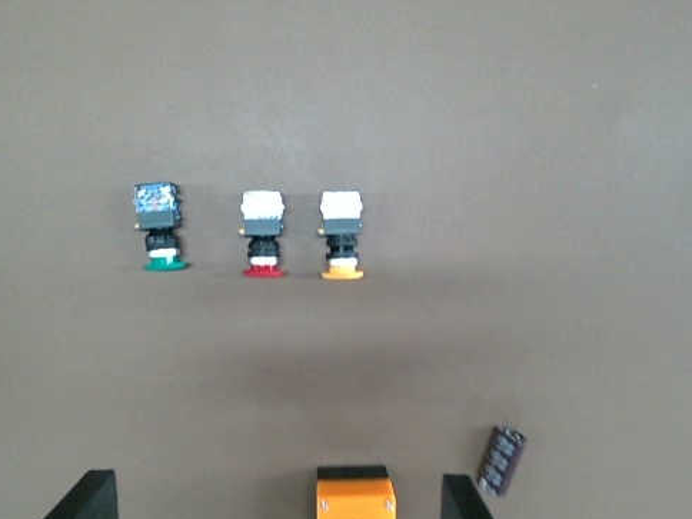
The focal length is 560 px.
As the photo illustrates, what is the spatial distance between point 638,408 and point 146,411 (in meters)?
0.495

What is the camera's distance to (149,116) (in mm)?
506

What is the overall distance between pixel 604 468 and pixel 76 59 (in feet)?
2.133

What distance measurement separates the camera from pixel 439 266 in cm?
53.6

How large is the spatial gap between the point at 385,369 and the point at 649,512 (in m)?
0.322

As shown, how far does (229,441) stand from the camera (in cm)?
54.2

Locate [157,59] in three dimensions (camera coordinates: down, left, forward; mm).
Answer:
(-181, 171, 502)

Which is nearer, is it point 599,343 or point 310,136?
point 310,136

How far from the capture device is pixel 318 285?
1.744ft

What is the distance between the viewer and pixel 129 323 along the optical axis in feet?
1.721

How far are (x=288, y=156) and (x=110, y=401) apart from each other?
0.972 ft

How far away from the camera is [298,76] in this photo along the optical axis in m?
0.510

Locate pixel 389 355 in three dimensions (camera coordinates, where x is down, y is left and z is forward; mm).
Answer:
(94, -42, 543)

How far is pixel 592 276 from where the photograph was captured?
0.546 metres

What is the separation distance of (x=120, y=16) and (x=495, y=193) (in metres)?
0.378

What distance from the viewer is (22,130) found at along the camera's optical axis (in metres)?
0.501

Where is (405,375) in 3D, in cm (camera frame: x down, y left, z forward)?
(11.5, -5.8, 54.6)

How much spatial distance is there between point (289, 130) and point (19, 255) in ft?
0.928

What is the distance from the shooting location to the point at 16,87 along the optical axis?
1.629 feet
